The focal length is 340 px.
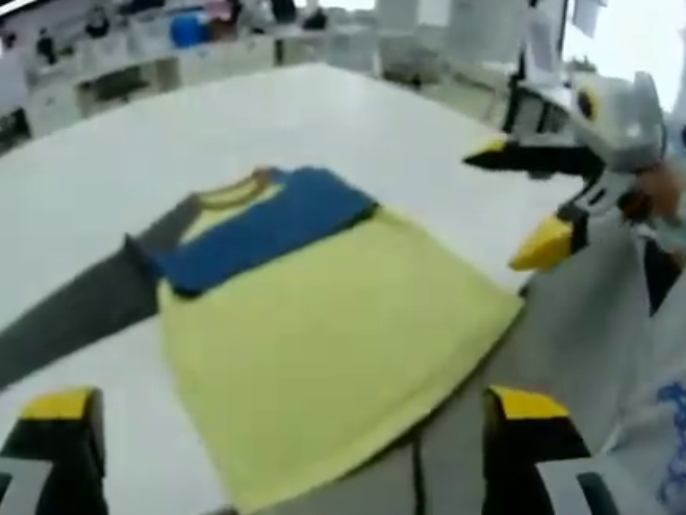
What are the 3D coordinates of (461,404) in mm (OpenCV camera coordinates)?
(116, 137, 287)

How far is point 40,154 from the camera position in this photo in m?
0.62

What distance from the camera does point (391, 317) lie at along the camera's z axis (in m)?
0.36

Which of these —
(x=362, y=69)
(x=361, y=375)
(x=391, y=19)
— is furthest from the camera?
(x=391, y=19)

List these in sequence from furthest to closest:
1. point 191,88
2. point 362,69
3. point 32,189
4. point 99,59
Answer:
point 362,69, point 99,59, point 191,88, point 32,189

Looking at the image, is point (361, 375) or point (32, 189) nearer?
point (361, 375)

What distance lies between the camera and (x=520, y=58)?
83.8cm

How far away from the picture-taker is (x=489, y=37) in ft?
11.85

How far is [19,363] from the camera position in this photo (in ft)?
0.78

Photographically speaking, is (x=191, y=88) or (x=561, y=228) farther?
(x=191, y=88)

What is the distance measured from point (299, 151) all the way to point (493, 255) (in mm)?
400

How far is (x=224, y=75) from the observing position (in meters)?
2.17

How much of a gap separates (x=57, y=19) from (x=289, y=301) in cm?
666.5

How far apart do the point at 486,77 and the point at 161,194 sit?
15.923 feet

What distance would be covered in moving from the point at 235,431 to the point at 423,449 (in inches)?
6.33

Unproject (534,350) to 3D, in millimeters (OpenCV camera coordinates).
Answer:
(222, 104, 332)

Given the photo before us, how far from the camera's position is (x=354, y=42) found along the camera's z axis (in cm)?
234.3

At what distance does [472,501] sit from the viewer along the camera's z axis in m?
0.21

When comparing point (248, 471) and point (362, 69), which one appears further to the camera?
point (362, 69)

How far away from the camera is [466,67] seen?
413.5 centimetres

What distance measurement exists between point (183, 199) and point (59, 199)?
28.9cm

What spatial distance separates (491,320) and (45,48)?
6.84 metres

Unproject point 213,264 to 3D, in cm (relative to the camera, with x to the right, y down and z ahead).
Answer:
(-15.4, 0.9, 38.4)
